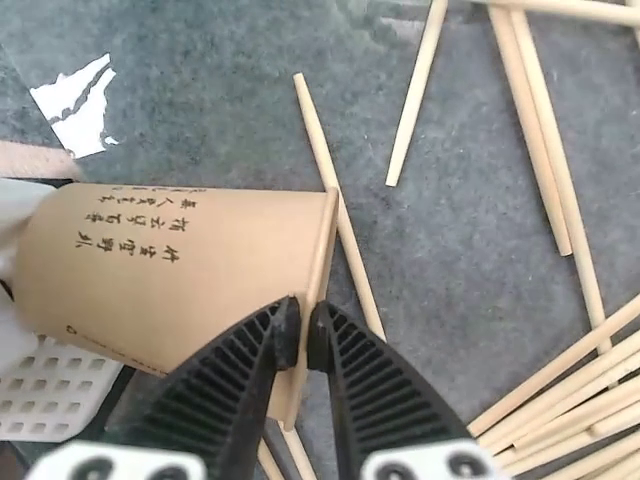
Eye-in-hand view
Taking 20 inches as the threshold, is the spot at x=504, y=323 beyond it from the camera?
No.
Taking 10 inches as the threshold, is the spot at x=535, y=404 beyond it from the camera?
No.
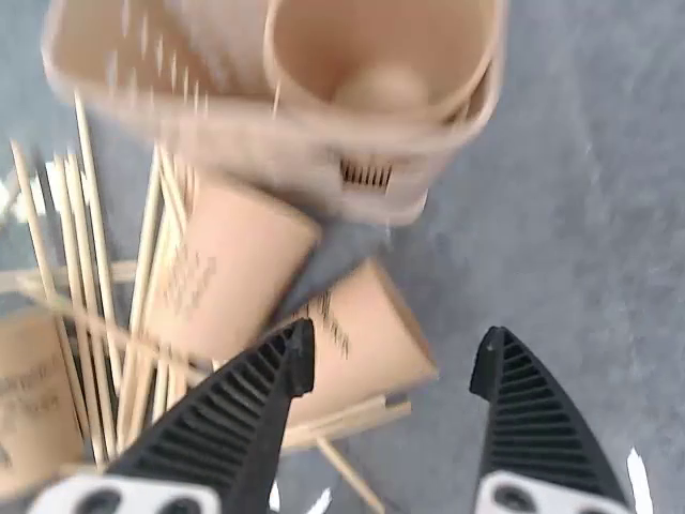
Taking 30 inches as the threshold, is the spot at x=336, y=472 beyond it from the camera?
No.
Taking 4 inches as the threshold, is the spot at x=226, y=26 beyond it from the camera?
Yes.
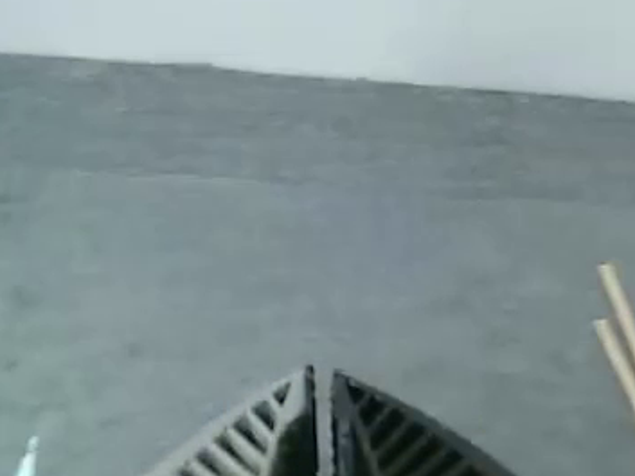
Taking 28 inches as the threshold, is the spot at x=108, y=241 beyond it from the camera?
No.
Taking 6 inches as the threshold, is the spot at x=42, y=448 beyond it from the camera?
Yes.
